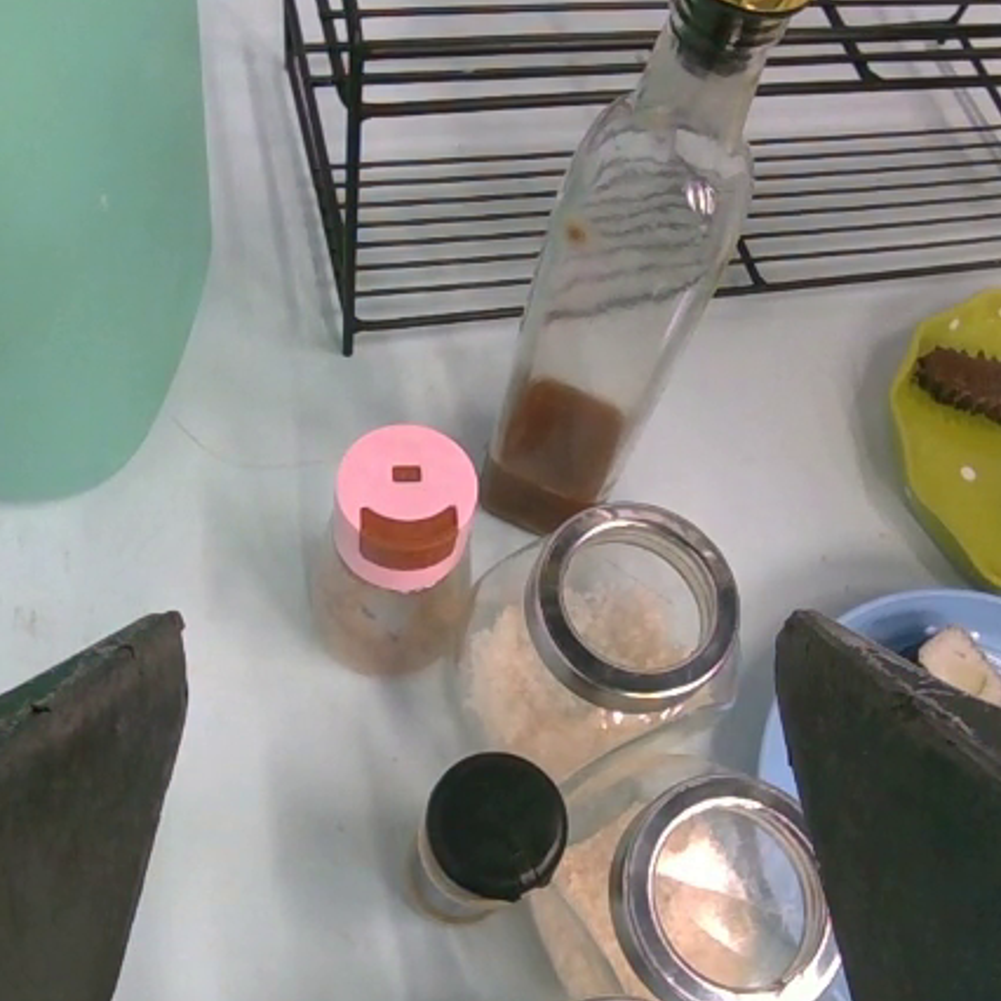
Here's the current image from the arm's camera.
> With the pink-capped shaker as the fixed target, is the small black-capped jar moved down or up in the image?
Up
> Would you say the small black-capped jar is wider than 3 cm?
Yes
